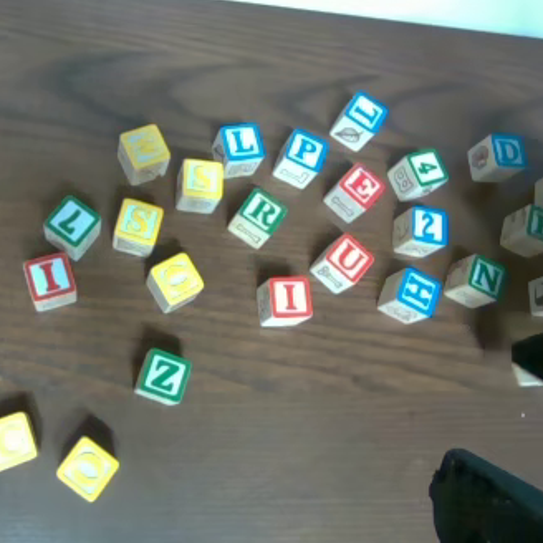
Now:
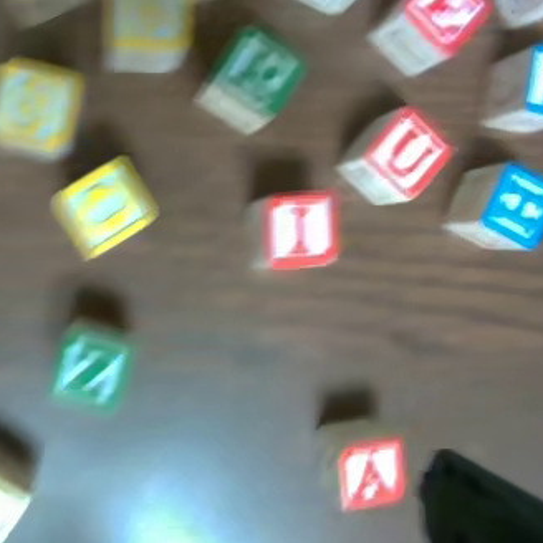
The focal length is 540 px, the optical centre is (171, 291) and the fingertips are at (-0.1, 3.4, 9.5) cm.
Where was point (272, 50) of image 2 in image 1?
[269, 200]
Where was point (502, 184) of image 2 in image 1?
[406, 278]
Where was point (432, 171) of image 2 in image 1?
[365, 267]
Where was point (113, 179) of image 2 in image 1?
[183, 262]
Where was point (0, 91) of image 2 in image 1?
[125, 211]
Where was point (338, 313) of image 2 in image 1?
[317, 360]
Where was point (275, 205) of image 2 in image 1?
[275, 281]
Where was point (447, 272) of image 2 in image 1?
[384, 338]
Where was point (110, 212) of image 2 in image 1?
[181, 280]
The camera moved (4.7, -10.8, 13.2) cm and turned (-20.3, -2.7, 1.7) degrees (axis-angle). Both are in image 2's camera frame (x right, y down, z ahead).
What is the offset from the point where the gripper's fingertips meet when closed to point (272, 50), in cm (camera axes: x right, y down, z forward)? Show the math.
Match in image 1: (269, 200)
Lens distortion: small
Corrected for the turn = (269, 200) rotated by (20.3, 2.7, -1.7) degrees = (305, -25)
Disparity in y = -25 - 50 = -75 px
Pixels from centre = -25 - 291 = -316 px
Depth = (focal length × move down - pixels from centre × move ahead) / disparity = (540 × (-10.8) - (-316) × 13.2) / (-75) = (-5832 - (-4171.2)) / (-75) = -1660.8 / (-75) = 22.1 cm
Right of the camera = (x - centre x) × depth / focal length = (272 - 171) × 22.1 / 540 = 4.1 cm
Down from the camera = (y - centre y) × depth / focal length = (50 - 291) × 22.1 / 540 = -9.9 cm
Offset = (right, down, depth) - fingertips = (4.1, -9.9, 22.1) - (-0.1, 3.4, 9.5) = (4.2, -13.3, 12.6) cm
Between the fingers? no
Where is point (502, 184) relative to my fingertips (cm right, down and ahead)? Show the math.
Match in image 1: (406, 278)
Lens distortion: small
Corrected for the turn = (406, 278) rotated by (20.3, 2.7, -1.7) degrees = (454, 65)
Disparity in y = 65 - 184 = -119 px
Pixels from centre = 65 - 291 = -226 px
Depth = (focal length × move down - pixels from centre × move ahead) / disparity = (540 × (-10.8) - (-226) × 13.2) / (-119) = (-5832 - (-2983.2)) / (-119) = -2848.8 / (-119) = 23.9 cm
Right of the camera ≈ 14.8 cm
Down from the camera ≈ -4.8 cm
Offset = (right, down, depth) - fingertips = (14.8, -4.8, 23.9) - (-0.1, 3.4, 9.5) = (14.9, -8.2, 14.4) cm
Between the fingers? no
